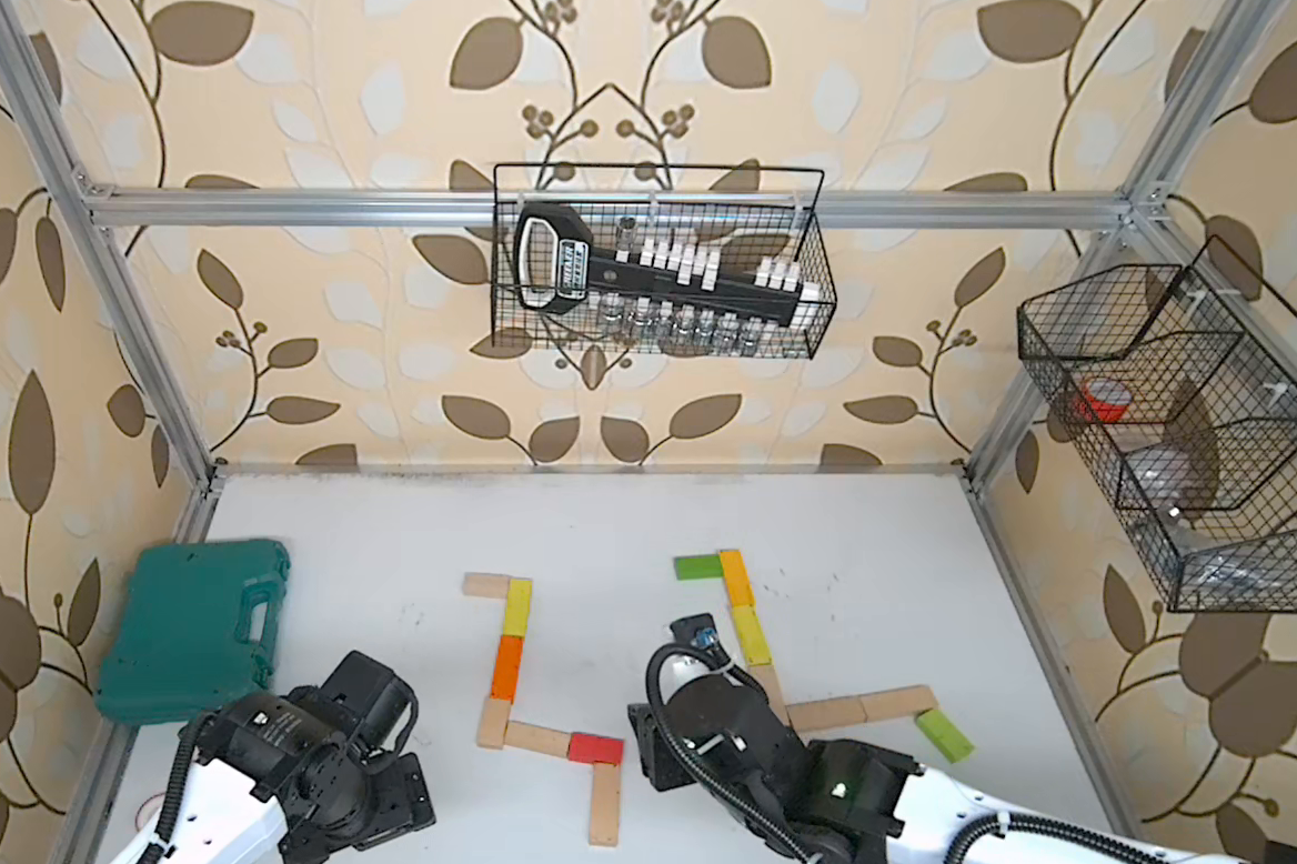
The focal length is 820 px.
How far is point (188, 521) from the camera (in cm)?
123.3
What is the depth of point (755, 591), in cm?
107.7
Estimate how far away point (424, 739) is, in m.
0.959
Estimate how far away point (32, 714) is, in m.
0.882
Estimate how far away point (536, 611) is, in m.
1.067
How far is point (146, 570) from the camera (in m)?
1.061
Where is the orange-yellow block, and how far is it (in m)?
(734, 566), 1.101 m
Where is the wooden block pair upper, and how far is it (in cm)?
(528, 736), 94.5 cm
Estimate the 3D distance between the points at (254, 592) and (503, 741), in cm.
37.6
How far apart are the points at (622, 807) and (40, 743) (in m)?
0.638
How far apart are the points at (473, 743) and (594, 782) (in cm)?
14.7
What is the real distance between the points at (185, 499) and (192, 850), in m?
0.892
